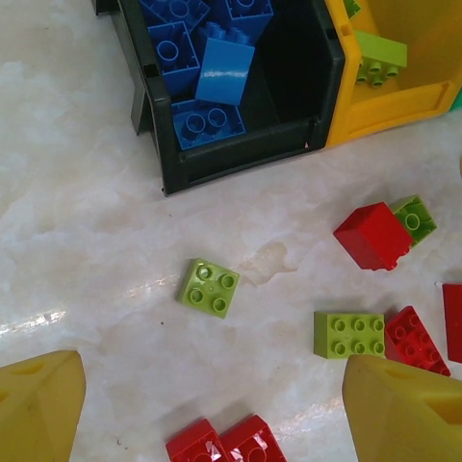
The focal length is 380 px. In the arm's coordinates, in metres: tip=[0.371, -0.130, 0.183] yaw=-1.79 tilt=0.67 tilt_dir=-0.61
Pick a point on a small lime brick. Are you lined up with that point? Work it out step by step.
Small lime brick: at (210, 284)
Going straight down, the gripper lands at: (141, 322)
Error right in the image ≈ 0.041 m
Error up in the image ≈ 0.026 m
Image right, in the arm's axes = (cos(yaw), sin(yaw)) = (cos(-1.79), sin(-1.79)) = (-0.217, -0.976)
Image up, in the arm's axes = (-sin(yaw), cos(yaw)) = (0.976, -0.217)
Move = error right × image right + error up × image up = 0.041 × (-0.217, -0.976) + 0.026 × (0.976, -0.217) = (0.016, -0.046) m
New position = tip + move = (0.371, -0.130) + (0.016, -0.046) = (0.387, -0.176) m
Length of the move = √(0.016² + (-0.046)²) = 0.049 m
Lined up (within 0.02 m)? 0.049 ≥ 0.02, so no
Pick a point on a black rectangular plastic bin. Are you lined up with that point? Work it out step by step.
Black rectangular plastic bin: at (287, 106)
Going straight down, the gripper lands at: (141, 322)
Error right in the image ≈ 0.098 m
Error up in the image ≈ 0.155 m
Image right, in the arm's axes = (cos(yaw), sin(yaw)) = (cos(-1.79), sin(-1.79)) = (-0.217, -0.976)
Image up, in the arm's axes = (-sin(yaw), cos(yaw)) = (0.976, -0.217)
Move = error right × image right + error up × image up = 0.098 × (-0.217, -0.976) + 0.155 × (0.976, -0.217) = (0.130, -0.129) m
New position = tip + move = (0.371, -0.130) + (0.130, -0.129) = (0.501, -0.259) m
Length of the move = √(0.130² + (-0.129)²) = 0.183 m
Lined up (within 0.02 m)? 0.183 ≥ 0.02, so no
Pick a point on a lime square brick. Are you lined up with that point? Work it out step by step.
Lime square brick: at (411, 212)
Going straight down, the gripper lands at: (141, 322)
Error right in the image ≈ 0.209 m
Error up in the image ≈ 0.084 m
Image right, in the arm's axes = (cos(yaw), sin(yaw)) = (cos(-1.79), sin(-1.79)) = (-0.217, -0.976)
Image up, in the arm's axes = (-sin(yaw), cos(yaw)) = (0.976, -0.217)
Move = error right × image right + error up × image up = 0.209 × (-0.217, -0.976) + 0.084 × (0.976, -0.217) = (0.037, -0.222) m
New position = tip + move = (0.371, -0.130) + (0.037, -0.222) = (0.408, -0.352) m
Length of the move = √(0.037² + (-0.222)²) = 0.225 m
Lined up (within 0.02 m)? 0.225 ≥ 0.02, so no
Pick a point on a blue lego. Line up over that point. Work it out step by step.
Blue lego: at (224, 52)
Going straight down, the gripper lands at: (141, 322)
Error right in the image ≈ 0.040 m
Error up in the image ≈ 0.167 m
Image right, in the arm's axes = (cos(yaw), sin(yaw)) = (cos(-1.79), sin(-1.79)) = (-0.217, -0.976)
Image up, in the arm's axes = (-sin(yaw), cos(yaw)) = (0.976, -0.217)
Move = error right × image right + error up × image up = 0.040 × (-0.217, -0.976) + 0.167 × (0.976, -0.217) = (0.154, -0.075) m
New position = tip + move = (0.371, -0.130) + (0.154, -0.075) = (0.525, -0.205) m
Length of the move = √(0.154² + (-0.075)²) = 0.171 m
Lined up to begin with (within 0.02 m)? 0.171 ≥ 0.02, so no
